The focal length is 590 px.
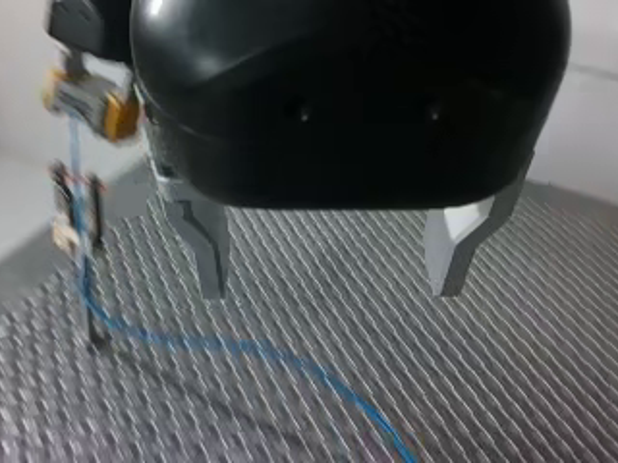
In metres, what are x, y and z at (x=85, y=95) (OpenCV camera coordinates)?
(-0.154, -0.094, 0.404)

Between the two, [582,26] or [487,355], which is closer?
[487,355]

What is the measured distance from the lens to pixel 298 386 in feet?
1.55

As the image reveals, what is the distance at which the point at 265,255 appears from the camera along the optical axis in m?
0.60

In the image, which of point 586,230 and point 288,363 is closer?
point 288,363

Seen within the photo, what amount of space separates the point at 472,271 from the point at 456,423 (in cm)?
20.3

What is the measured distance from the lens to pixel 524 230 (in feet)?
2.31

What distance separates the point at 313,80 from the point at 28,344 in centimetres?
46.2

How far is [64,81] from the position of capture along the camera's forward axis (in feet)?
1.31

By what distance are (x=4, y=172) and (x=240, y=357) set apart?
1.59 meters

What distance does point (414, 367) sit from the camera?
20.03 inches

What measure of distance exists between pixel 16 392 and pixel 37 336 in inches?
2.20

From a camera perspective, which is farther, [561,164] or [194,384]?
[561,164]

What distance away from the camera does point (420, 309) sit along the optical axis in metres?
0.57

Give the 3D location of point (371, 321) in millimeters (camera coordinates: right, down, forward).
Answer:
(58, 84, 546)

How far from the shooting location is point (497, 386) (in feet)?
1.66

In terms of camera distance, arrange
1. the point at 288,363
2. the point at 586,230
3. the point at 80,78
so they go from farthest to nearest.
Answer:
the point at 586,230 → the point at 288,363 → the point at 80,78

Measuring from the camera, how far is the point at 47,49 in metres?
1.58

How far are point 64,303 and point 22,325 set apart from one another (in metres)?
0.04

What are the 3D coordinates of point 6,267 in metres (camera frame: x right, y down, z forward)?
(-0.277, 0.033, 0.528)

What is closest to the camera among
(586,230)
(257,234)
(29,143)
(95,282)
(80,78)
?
(80,78)

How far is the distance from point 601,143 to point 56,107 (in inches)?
41.33

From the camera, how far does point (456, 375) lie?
509mm
